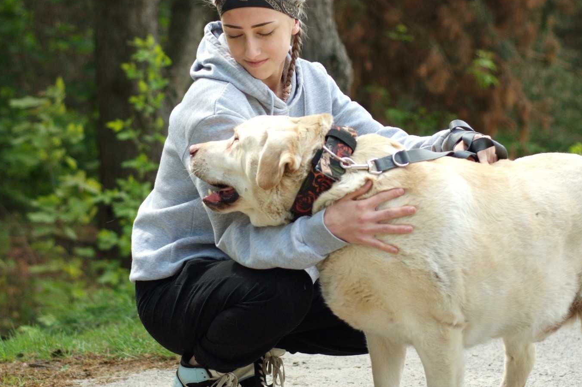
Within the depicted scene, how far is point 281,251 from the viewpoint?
3.20m

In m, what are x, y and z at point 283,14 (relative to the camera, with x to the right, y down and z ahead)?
(-0.03, -0.72, 3.59)

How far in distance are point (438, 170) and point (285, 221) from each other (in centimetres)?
59

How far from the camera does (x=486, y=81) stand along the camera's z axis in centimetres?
1095

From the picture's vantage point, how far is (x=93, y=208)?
25.0ft

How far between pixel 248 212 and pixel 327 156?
1.22 ft

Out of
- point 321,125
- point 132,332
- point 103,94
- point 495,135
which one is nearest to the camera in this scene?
point 321,125

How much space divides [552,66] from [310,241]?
11749mm

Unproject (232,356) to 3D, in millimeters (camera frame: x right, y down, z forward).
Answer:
(-225, 624, 3406)

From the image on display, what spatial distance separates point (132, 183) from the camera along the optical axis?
7115 millimetres

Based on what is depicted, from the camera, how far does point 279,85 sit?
3790mm

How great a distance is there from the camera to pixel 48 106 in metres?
7.85

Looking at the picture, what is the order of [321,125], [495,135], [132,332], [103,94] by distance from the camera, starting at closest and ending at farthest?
[321,125], [132,332], [103,94], [495,135]

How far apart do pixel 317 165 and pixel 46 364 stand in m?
2.20

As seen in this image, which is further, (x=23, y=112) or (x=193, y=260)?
(x=23, y=112)

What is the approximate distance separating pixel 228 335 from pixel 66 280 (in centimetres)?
680

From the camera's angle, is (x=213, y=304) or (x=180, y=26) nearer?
(x=213, y=304)

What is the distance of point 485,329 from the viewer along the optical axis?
3.27 metres

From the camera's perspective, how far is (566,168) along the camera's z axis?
349 centimetres

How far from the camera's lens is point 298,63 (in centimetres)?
390

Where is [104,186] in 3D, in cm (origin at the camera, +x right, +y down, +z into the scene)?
(-191, -8, 908)

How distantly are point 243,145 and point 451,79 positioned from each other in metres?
8.75
